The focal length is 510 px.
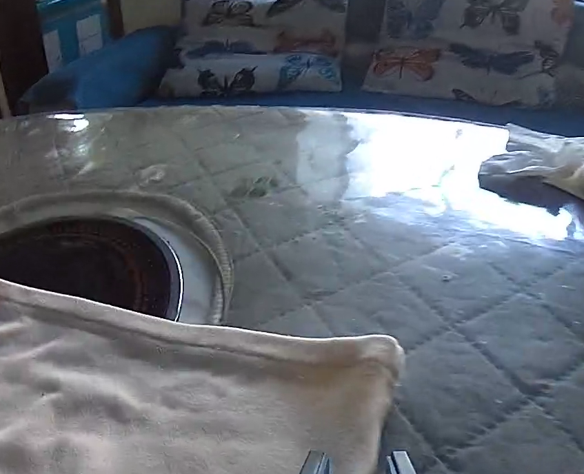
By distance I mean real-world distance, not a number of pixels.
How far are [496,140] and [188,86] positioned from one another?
1382 mm

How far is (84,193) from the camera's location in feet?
1.307

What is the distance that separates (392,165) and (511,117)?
1.199 meters

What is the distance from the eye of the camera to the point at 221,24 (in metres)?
1.724

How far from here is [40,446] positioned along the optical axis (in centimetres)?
19.5

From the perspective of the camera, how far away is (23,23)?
2410 millimetres

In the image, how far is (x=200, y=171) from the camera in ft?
1.324

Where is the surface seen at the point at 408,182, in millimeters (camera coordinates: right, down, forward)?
(84, -41, 367)

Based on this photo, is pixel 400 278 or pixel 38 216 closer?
pixel 400 278

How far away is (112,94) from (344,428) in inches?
61.45

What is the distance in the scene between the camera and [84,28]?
321.5 cm

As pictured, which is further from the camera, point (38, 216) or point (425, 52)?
point (425, 52)

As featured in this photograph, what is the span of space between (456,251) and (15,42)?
2.896 metres

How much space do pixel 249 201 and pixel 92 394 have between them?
0.588 feet

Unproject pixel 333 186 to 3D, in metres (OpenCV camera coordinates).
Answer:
(0.029, -0.036, 0.365)

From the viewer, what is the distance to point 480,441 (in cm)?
18.2

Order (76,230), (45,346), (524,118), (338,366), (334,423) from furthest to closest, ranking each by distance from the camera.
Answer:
(524,118) > (76,230) > (45,346) > (338,366) > (334,423)

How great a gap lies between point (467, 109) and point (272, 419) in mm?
1459

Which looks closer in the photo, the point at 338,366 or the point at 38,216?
the point at 338,366

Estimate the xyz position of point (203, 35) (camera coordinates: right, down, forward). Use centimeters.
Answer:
(-33.2, -74.0, 174.4)

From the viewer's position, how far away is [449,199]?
0.344 m

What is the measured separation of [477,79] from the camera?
1.506 meters

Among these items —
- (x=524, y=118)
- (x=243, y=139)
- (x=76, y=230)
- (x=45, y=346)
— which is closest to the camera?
(x=45, y=346)
